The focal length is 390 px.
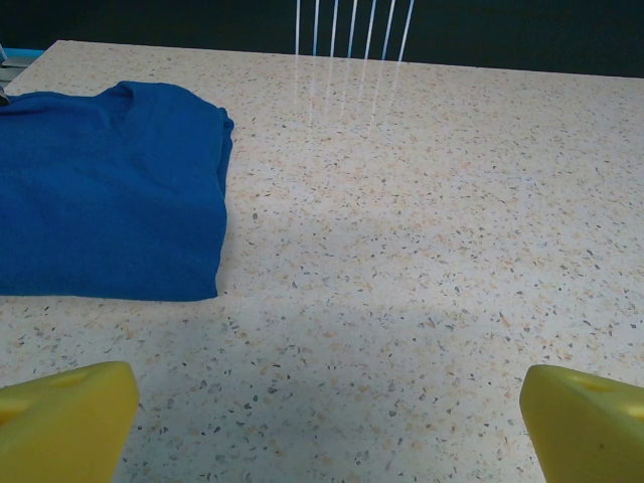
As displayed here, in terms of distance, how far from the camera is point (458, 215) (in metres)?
0.257

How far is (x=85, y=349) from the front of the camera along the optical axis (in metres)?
0.176

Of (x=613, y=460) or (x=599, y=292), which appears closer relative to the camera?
(x=613, y=460)

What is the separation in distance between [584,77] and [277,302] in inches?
17.13

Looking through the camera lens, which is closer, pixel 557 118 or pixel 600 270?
pixel 600 270

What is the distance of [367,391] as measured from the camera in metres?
0.174

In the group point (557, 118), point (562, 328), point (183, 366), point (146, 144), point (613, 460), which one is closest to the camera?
point (613, 460)

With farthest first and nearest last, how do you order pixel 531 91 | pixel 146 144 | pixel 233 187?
pixel 531 91 > pixel 233 187 > pixel 146 144

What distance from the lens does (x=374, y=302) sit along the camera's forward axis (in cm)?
20.6

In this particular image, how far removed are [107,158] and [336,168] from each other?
14.5 centimetres

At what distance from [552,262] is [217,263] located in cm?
19.6

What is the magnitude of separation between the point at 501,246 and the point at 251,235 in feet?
0.503

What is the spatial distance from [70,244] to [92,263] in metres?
0.013

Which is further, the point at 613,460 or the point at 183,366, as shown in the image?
the point at 183,366

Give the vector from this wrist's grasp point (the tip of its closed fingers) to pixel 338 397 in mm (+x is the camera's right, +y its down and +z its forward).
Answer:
(6, 34, 78)

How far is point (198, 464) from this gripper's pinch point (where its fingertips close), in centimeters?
9.1

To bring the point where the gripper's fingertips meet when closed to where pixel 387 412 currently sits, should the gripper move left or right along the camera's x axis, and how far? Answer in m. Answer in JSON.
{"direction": "right", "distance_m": 0.027}

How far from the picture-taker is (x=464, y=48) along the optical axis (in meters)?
0.409

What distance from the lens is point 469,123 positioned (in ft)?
1.110

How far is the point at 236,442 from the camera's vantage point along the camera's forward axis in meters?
0.156

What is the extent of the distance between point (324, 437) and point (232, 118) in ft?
0.812

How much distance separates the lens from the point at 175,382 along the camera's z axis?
170 mm

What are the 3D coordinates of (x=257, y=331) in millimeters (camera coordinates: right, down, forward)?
(-31, 44, 190)

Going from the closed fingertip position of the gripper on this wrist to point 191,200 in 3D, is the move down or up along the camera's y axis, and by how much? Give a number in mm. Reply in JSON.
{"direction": "up", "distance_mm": 56}

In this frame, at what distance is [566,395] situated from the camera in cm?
7.7

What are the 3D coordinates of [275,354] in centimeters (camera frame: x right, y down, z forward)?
(-2.2, 5.3, 18.2)

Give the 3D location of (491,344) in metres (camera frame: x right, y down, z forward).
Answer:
(0.085, 0.052, 0.194)
